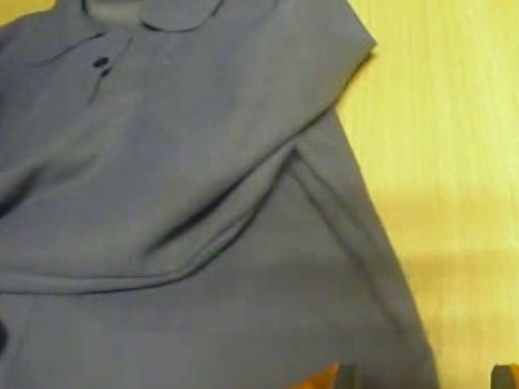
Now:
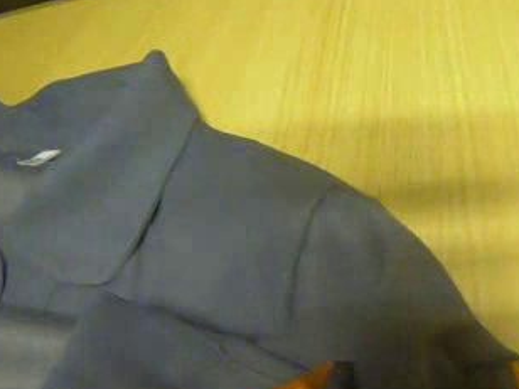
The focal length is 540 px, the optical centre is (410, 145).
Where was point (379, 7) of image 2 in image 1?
out of view
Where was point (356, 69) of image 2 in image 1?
out of view
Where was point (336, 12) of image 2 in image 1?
out of view
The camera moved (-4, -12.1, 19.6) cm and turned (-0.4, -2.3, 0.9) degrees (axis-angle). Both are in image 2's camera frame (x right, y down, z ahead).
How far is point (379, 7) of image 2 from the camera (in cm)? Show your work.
Match in image 1: out of view, so can't triangulate
Depth by eye ≈ 30.0 cm
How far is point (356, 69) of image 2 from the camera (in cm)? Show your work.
Match in image 1: out of view, so can't triangulate
Depth by eye ≈ 26.1 cm
